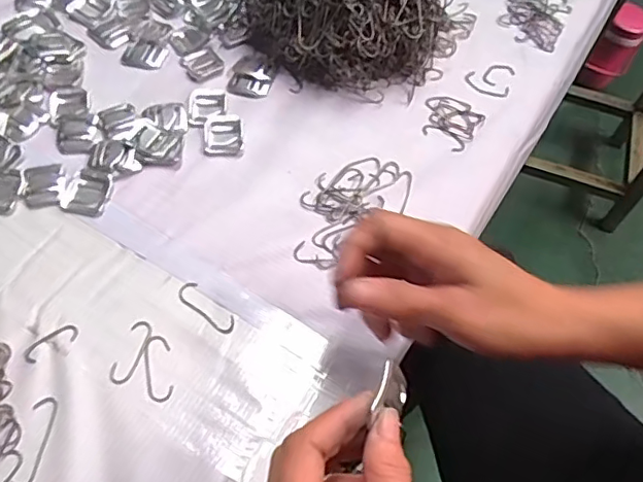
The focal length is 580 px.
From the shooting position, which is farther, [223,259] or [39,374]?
[223,259]

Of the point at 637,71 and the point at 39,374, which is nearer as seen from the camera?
the point at 39,374

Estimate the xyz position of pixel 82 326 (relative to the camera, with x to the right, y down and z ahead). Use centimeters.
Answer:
(-15.6, 5.6, 37.6)

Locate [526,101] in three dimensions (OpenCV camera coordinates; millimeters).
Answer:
(180, -123, 507)

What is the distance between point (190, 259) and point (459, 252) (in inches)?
7.87

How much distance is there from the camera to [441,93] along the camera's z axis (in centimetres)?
50.2

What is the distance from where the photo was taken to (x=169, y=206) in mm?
427

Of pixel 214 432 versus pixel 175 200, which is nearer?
pixel 214 432

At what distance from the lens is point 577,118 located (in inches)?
61.40

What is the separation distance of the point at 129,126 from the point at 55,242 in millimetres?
111

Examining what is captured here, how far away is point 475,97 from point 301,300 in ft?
0.81

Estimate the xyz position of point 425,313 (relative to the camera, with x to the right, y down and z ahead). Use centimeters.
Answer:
(5.0, 3.5, 28.0)

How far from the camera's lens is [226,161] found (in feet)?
1.47

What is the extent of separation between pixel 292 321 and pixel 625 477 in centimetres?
27.1

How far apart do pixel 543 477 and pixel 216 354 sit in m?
0.26

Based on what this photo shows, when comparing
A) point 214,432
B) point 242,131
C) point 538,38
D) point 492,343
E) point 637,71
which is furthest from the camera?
point 637,71

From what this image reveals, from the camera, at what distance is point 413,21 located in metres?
0.47

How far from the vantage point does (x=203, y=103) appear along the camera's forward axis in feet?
1.56

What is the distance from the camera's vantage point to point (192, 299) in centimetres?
38.9

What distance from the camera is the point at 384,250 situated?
0.29 meters

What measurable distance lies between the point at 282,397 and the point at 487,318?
0.15 m

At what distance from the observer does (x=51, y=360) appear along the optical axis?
36.4 cm

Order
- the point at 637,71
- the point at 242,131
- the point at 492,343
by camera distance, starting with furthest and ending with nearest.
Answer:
1. the point at 637,71
2. the point at 242,131
3. the point at 492,343
